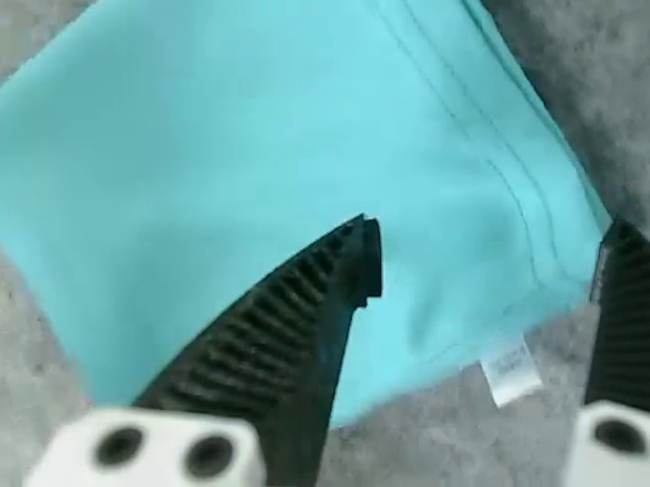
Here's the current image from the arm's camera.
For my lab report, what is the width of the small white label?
Around 1.7 centimetres.
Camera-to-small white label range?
Around 18.0 centimetres.
